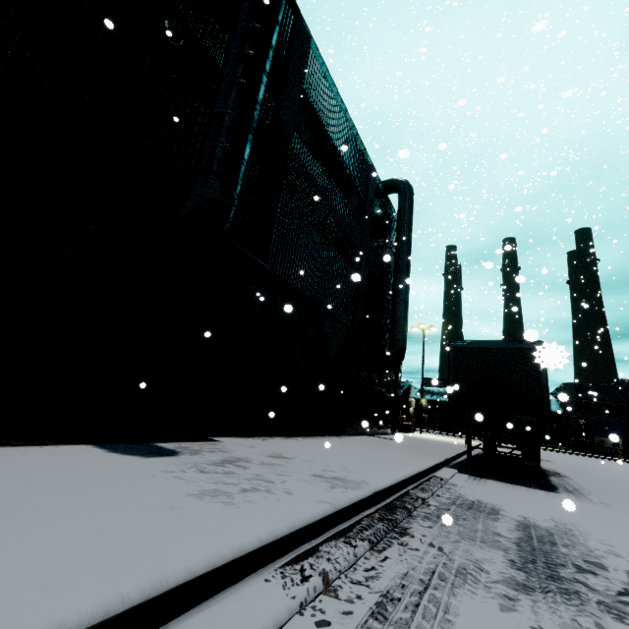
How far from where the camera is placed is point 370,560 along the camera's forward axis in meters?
2.87

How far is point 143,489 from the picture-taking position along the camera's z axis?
3.11 metres

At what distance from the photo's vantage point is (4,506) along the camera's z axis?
2338mm

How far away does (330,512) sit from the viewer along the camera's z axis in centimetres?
323

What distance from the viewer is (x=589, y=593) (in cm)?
283

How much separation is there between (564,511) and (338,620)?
6.49 m

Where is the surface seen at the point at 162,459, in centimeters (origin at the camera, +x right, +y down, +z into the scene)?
(-218, 209, 452)

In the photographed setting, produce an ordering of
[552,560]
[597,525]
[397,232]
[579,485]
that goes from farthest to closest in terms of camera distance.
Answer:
[397,232] → [579,485] → [597,525] → [552,560]

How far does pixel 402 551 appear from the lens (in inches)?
124

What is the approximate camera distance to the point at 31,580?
155cm

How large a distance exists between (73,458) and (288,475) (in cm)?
276

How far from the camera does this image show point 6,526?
6.68 ft

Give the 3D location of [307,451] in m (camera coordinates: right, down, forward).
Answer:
(-0.17, 3.25, 7.46)

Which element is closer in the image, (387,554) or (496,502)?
(387,554)

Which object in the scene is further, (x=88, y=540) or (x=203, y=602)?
(x=88, y=540)

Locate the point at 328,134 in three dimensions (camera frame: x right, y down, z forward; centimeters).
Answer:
(63, -802, 1398)

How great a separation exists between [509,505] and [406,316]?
39.8ft

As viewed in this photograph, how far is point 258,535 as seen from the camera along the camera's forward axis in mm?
2348

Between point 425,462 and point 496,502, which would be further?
point 425,462

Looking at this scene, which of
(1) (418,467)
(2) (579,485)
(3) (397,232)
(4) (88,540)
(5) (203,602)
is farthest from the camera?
(3) (397,232)

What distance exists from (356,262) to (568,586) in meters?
14.4

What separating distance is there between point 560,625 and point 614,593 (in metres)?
1.23

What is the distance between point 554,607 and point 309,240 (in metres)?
11.2
